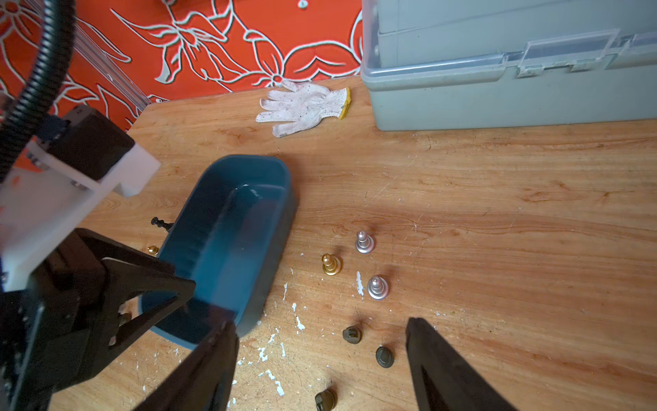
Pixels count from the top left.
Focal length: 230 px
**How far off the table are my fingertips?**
The tips are 20.3 cm up.

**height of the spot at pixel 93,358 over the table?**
It's 17.8 cm up.

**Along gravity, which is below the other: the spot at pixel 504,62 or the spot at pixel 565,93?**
It's the spot at pixel 565,93.

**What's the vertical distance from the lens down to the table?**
It's 30.7 cm up.

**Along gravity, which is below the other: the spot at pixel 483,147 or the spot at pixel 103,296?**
It's the spot at pixel 483,147.

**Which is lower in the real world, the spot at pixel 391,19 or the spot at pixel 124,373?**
It's the spot at pixel 124,373.

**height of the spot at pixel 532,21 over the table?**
Its height is 13.9 cm.

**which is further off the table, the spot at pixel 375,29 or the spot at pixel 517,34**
The spot at pixel 375,29 is higher.

